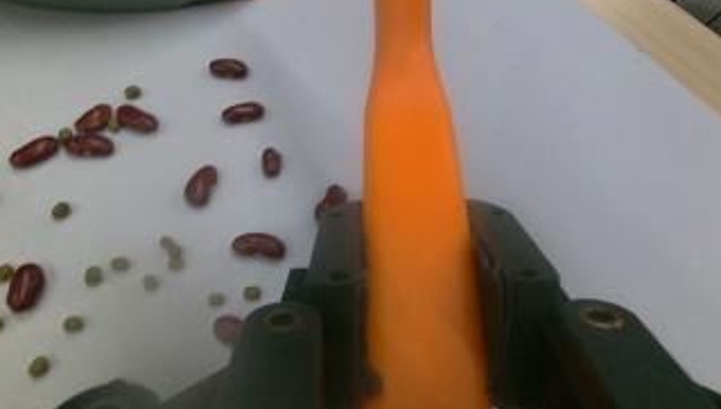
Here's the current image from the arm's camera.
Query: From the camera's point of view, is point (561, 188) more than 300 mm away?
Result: no
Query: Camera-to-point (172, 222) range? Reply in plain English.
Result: Around 167 mm.
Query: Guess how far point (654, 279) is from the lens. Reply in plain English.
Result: Point (654, 279) sits about 179 mm away.
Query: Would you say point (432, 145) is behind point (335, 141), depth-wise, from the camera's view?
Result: no
